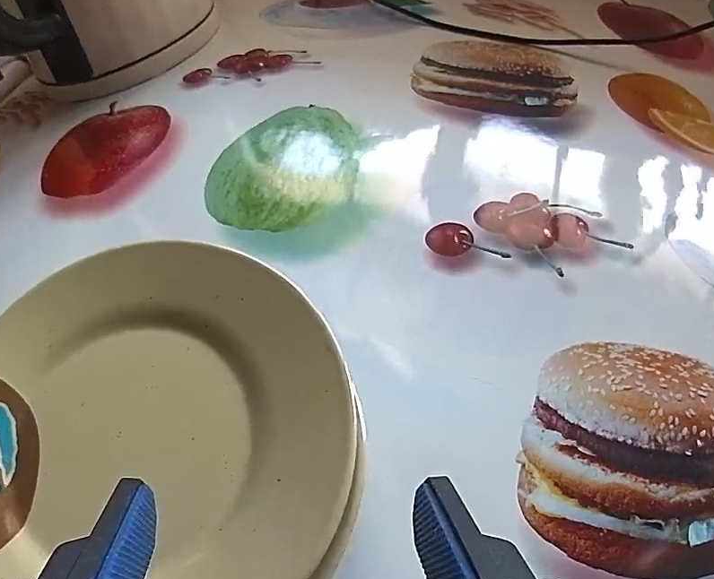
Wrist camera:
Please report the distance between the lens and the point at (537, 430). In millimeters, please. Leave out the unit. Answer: 171
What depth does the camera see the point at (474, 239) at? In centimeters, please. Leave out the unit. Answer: 22.0
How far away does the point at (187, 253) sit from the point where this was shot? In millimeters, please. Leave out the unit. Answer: 185
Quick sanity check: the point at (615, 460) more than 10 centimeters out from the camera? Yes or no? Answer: Yes.
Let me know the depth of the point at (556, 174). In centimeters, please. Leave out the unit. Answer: 23.9
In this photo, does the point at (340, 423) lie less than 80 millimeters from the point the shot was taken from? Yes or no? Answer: No.
